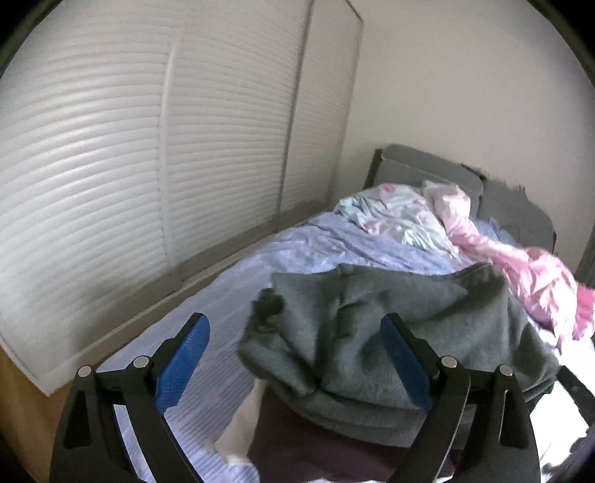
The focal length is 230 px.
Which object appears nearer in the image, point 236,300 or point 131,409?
point 131,409

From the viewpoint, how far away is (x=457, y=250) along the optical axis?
0.717 metres

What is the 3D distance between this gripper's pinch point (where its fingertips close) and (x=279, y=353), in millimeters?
42

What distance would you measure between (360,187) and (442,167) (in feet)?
2.667

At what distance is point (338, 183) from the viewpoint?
84.52 inches

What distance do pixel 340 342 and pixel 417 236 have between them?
0.761m

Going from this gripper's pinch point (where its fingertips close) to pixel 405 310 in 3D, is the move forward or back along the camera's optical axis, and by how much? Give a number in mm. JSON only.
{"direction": "forward", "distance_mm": 34}

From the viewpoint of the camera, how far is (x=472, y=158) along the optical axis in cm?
138.5

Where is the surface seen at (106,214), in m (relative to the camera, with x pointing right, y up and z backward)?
(-0.619, 0.126, -0.559)

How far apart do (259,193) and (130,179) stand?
783mm

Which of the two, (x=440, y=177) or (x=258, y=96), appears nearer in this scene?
(x=258, y=96)

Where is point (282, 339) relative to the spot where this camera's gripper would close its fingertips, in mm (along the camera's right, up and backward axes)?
(-8, -26, -22)

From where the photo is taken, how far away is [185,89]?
620 millimetres

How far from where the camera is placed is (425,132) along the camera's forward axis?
1.534 meters

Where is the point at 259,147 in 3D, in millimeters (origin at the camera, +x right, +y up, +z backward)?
(-191, 567, -1133)

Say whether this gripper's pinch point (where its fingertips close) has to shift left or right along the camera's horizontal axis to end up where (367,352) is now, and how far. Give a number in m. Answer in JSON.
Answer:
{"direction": "right", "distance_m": 0.049}

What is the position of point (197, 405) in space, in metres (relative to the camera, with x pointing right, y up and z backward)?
(-0.138, -0.218, -0.252)

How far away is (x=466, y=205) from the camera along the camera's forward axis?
917 millimetres

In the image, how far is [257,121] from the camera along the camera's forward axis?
1.029 metres

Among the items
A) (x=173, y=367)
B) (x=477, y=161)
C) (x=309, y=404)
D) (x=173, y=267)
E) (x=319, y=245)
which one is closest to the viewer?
(x=173, y=367)

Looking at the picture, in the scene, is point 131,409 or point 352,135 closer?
point 131,409

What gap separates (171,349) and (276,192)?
143.6 centimetres

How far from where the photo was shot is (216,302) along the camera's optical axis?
0.437 m

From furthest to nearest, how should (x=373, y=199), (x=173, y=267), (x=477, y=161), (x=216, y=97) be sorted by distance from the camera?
(x=477, y=161) → (x=373, y=199) → (x=173, y=267) → (x=216, y=97)

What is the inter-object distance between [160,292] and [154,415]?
1.025 metres

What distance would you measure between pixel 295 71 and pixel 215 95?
62.5cm

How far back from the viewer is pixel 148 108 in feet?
1.735
